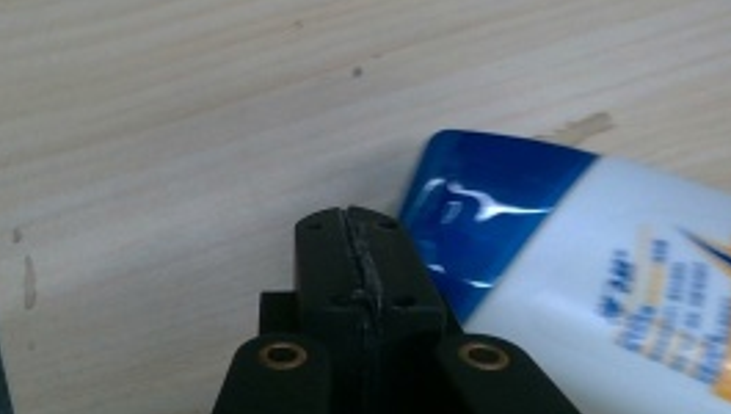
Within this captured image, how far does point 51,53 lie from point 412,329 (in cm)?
13.7

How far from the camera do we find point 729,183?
174 millimetres

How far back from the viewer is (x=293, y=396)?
64mm

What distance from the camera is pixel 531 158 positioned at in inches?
5.38

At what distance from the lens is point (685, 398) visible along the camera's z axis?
117 millimetres

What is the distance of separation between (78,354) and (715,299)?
136mm

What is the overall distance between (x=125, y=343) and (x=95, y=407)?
16mm

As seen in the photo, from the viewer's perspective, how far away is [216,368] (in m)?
0.138

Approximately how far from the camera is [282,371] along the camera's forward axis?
0.222 feet

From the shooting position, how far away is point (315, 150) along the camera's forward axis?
0.526 ft

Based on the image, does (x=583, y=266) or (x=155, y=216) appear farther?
(x=155, y=216)

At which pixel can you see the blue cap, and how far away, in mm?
(486, 211), 128 mm

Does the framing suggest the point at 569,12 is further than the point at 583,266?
Yes

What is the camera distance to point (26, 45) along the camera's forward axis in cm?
15.9

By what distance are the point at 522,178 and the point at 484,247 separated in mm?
18

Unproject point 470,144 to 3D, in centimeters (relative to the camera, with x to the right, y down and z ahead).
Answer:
(2.3, -1.4, 13.9)

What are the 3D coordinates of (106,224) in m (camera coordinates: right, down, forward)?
(-0.066, 0.005, 0.146)

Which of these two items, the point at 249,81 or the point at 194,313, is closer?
the point at 194,313
